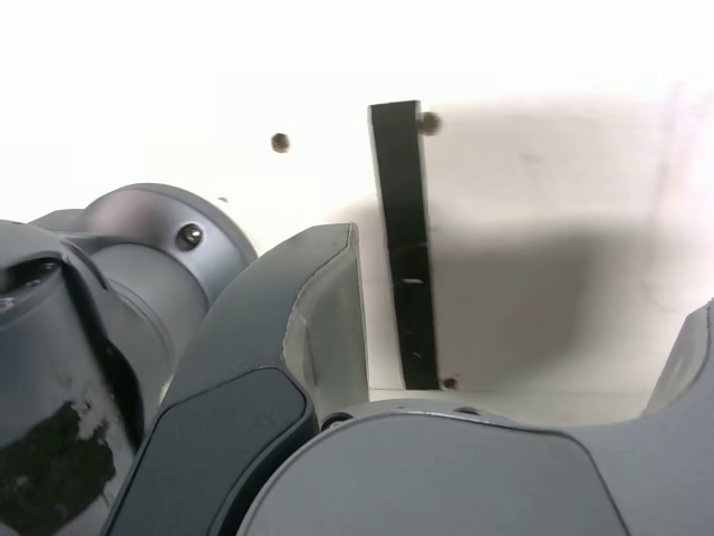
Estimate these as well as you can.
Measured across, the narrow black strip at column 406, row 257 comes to 2cm.
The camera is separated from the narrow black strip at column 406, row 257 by 20cm.
